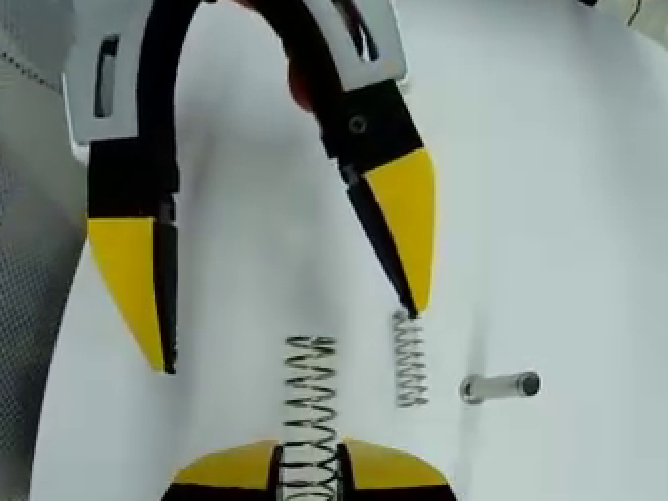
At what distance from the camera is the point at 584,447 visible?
21.5 cm

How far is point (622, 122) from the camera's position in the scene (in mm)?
325

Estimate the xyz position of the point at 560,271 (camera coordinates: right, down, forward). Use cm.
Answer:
(14.9, 1.3, 25.4)

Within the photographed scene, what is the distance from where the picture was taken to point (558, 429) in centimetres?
21.7

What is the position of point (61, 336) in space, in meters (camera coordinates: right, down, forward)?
(-0.147, 0.046, 0.196)

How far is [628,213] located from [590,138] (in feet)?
0.228

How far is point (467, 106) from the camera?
0.291 m

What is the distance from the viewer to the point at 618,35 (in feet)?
1.276

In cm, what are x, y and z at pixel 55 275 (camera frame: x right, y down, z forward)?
(-18.3, 1.6, 24.0)

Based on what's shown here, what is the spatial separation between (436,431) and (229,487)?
0.508 feet

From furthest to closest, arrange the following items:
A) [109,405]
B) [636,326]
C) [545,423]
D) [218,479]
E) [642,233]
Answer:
1. [642,233]
2. [636,326]
3. [545,423]
4. [109,405]
5. [218,479]

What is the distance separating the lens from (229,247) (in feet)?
0.746

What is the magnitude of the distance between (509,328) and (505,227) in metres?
0.065

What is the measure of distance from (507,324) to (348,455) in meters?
0.166

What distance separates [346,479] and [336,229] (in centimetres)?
16.4

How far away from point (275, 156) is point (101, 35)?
0.156m

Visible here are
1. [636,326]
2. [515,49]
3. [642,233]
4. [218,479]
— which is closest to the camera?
[218,479]

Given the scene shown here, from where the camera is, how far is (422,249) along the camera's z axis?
12.6cm

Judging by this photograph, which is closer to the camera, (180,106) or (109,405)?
(109,405)

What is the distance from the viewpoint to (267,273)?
8.87 inches

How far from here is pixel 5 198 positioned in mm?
194

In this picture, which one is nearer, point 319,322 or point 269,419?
point 269,419

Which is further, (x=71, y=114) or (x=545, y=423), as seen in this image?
(x=545, y=423)
